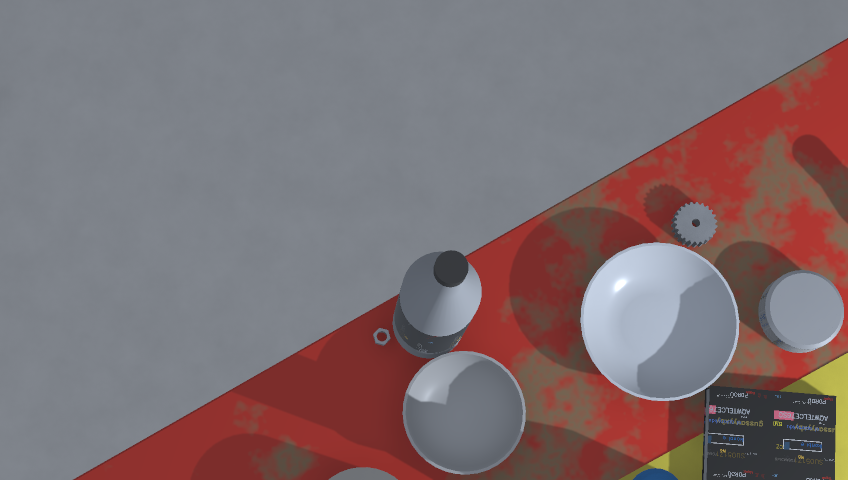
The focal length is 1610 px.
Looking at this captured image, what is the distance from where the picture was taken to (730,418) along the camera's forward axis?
65.98 inches

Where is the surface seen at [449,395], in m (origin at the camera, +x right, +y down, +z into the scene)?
(0.027, 0.163, 1.681)

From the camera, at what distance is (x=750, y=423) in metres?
1.676

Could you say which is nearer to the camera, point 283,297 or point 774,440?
point 774,440

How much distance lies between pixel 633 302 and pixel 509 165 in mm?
744

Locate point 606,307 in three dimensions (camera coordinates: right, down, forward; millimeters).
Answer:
(194, 72, 1707)

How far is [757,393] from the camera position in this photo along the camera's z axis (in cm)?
168.4

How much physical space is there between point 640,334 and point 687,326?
0.052 m

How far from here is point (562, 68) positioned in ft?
8.103

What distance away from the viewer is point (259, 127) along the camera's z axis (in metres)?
2.418

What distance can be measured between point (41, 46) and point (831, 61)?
1213 mm

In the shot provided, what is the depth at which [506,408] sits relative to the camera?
1.673 m

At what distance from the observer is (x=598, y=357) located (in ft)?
5.503

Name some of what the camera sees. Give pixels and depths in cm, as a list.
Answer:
- bottle [436, 303]: 147.6 cm
- bowl [659, 321]: 171.3 cm

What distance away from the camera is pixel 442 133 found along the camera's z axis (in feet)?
7.989

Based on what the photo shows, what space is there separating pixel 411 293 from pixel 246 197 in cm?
93.8

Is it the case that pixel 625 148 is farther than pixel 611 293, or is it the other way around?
pixel 625 148
